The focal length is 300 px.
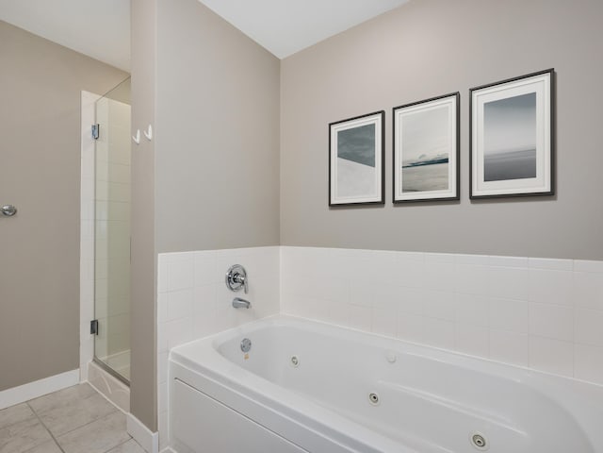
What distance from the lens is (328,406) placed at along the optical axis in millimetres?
1780

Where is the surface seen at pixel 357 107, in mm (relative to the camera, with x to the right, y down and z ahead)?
(370, -787, 1968)

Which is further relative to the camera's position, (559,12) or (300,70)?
(300,70)

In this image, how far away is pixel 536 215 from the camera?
55.0 inches

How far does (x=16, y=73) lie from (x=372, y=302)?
2.80 metres

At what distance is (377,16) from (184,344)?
2.29 m

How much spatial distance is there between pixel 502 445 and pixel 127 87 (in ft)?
9.77

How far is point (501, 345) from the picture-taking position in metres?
1.48

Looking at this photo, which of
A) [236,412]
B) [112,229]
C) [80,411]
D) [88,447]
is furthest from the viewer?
[112,229]

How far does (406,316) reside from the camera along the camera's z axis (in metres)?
1.75

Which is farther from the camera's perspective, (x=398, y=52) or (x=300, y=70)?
(x=300, y=70)

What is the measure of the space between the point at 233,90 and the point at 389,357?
6.29 ft

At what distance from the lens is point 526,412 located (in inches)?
50.6

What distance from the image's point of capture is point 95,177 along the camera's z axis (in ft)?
7.72

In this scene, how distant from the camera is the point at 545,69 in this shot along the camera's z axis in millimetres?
1371

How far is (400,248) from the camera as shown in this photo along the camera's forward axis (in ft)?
5.87

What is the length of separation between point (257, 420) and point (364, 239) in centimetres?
118

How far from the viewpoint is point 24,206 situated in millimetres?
2025

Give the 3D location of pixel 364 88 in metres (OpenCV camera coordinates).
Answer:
(0.41, -0.90, 1.94)

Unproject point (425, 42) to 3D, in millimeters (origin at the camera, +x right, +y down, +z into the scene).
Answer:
(707, -1046, 1701)

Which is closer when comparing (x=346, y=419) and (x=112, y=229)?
(x=346, y=419)

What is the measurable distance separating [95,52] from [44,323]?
6.74 feet

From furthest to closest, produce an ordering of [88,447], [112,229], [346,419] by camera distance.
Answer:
[112,229] → [88,447] → [346,419]
